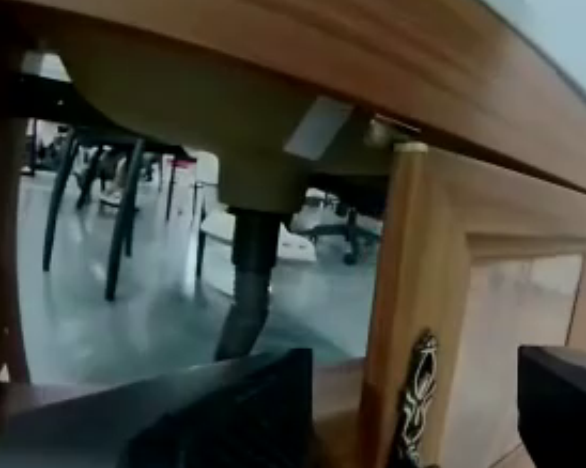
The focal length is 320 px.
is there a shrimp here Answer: No.
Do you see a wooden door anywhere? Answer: Yes.
